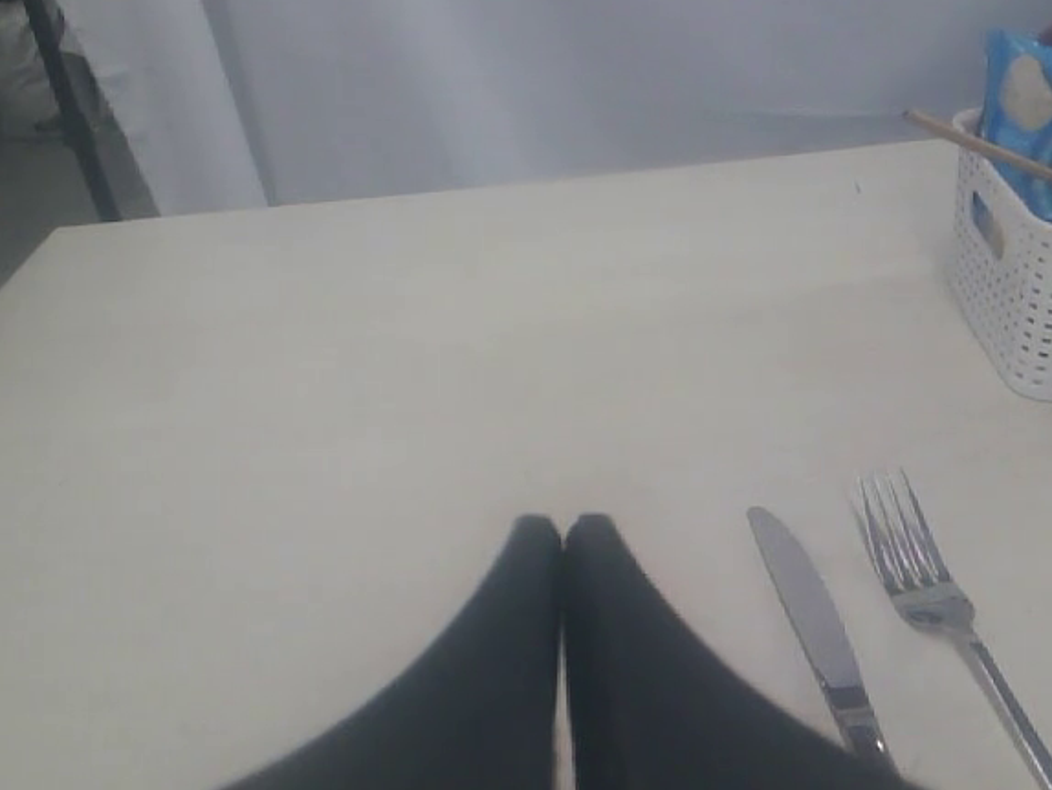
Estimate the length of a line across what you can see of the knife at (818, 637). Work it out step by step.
Actual size: about 1.7 cm
Edge pixels: (801, 645), (843, 626)
Size in the image = sqrt((843 - 801)^2 + (645 - 626)^2) = 46 px
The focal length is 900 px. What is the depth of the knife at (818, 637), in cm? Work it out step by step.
Depth = focal length * actual size / size in the image = 900 * 1.7 / 46 = 33.3 cm
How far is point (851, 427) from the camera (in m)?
0.41
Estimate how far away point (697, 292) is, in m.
0.53
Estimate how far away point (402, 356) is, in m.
0.50
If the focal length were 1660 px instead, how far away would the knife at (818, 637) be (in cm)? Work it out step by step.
Depth = focal length * actual size / size in the image = 1660 * 1.7 / 46 = 61.3 cm
